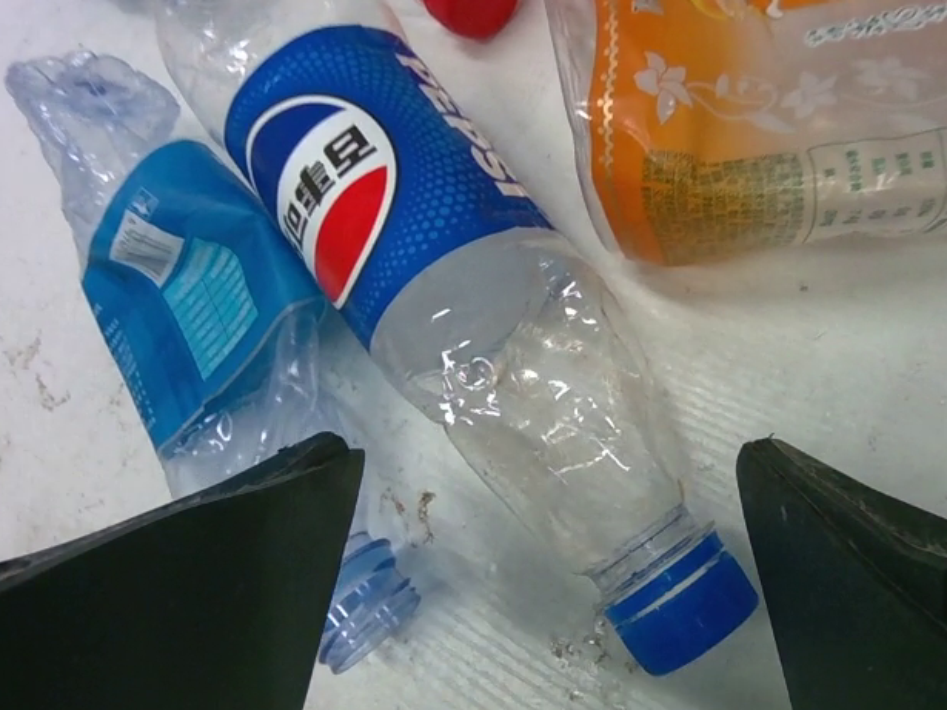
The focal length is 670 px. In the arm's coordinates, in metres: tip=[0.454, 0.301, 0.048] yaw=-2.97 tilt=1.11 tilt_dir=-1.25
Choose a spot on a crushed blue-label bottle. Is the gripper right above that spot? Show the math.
Crushed blue-label bottle: at (182, 294)
Spot straight below the gripper: (546, 450)
Gap right in the image ≈ -0.119 m
Gap up in the image ≈ 0.050 m
Image right, in the arm's axes = (cos(yaw), sin(yaw)) = (cos(-2.97), sin(-2.97)) = (-0.985, -0.171)
Image up, in the arm's axes = (-sin(yaw), cos(yaw)) = (0.171, -0.985)
Move = gap right × image right + gap up × image up = -0.119 × (-0.985, -0.171) + 0.050 × (0.171, -0.985) = (0.126, -0.029) m
Target = tip + move = (0.454, 0.301) + (0.126, -0.029) = (0.580, 0.272) m
Distance to move = √(0.126² + (-0.029)²) = 0.129 m
Lined up (within 0.02 m)? 0.129 ≥ 0.02, so no
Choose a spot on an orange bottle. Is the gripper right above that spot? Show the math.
Orange bottle: at (867, 139)
Spot straight below the gripper: (546, 450)
Gap right in the image ≈ 0.069 m
Gap up in the image ≈ 0.058 m
Image right, in the arm's axes = (cos(yaw), sin(yaw)) = (cos(-2.97), sin(-2.97)) = (-0.985, -0.171)
Image up, in the arm's axes = (-sin(yaw), cos(yaw)) = (0.171, -0.985)
Move = gap right × image right + gap up × image up = 0.069 × (-0.985, -0.171) + 0.058 × (0.171, -0.985) = (-0.058, -0.069) m
Target = tip + move = (0.454, 0.301) + (-0.058, -0.069) = (0.396, 0.232) m
Distance to move = √((-0.058)² + (-0.069)²) = 0.090 m
Lined up (within 0.02 m)? 0.090 ≥ 0.02, so no
